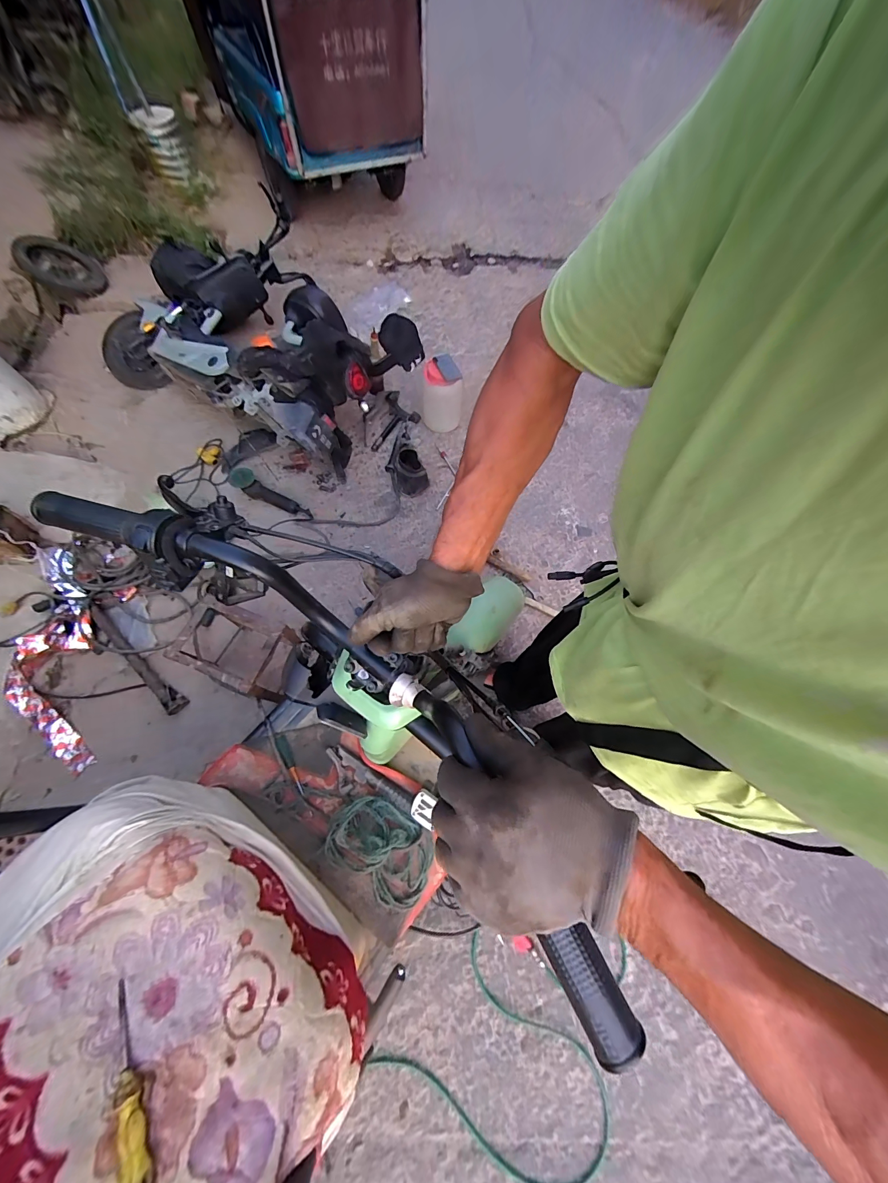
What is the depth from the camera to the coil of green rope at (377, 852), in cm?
87.1
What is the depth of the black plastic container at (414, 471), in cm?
159.7
